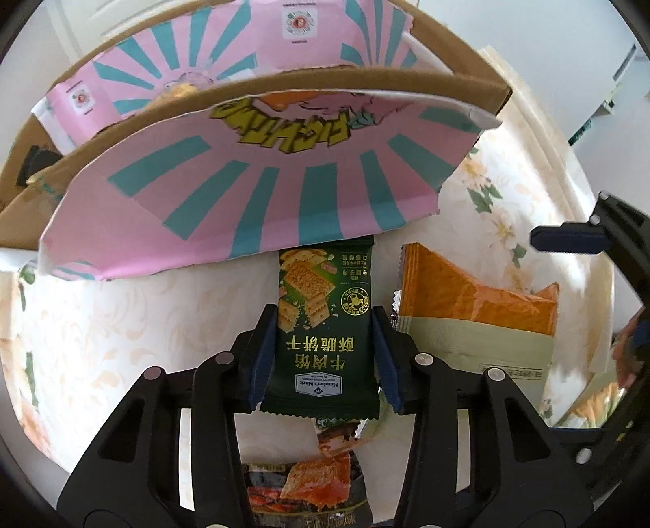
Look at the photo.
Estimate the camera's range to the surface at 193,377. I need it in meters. around 0.067 m
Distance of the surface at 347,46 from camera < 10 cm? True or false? false
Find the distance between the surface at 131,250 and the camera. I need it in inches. around 4.9 in
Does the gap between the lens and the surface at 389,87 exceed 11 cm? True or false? false
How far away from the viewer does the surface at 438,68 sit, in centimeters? around 10.1 cm
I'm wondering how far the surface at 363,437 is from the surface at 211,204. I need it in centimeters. around 15.1 cm
